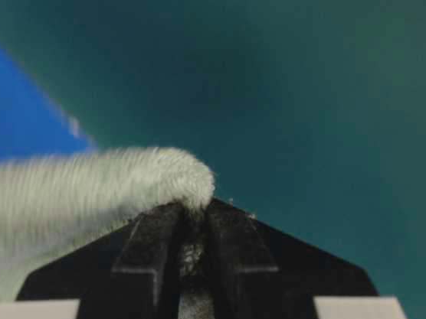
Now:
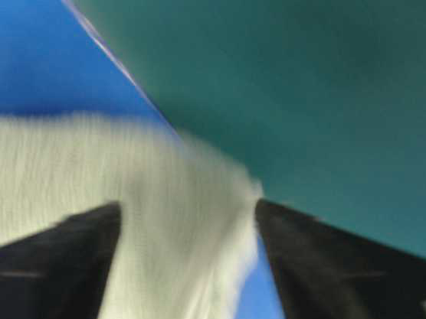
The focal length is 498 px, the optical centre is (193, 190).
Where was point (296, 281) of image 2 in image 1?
on the gripper
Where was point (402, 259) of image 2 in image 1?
on the gripper
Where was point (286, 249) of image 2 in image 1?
on the gripper
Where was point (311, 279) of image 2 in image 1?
on the gripper
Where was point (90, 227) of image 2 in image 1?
on the gripper
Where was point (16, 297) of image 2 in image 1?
on the gripper
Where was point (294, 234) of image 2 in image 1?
on the gripper
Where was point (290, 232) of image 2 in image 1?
on the gripper
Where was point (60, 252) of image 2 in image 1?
on the gripper
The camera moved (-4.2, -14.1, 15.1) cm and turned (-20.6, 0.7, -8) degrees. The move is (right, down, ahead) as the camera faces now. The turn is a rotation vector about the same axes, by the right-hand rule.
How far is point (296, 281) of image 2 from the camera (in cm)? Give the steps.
Same point in image 1: it moves with the camera, so can't triangulate
Estimated depth ≈ 12.6 cm
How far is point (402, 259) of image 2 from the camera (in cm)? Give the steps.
Same point in image 1: it moves with the camera, so can't triangulate
Estimated depth ≈ 9.6 cm
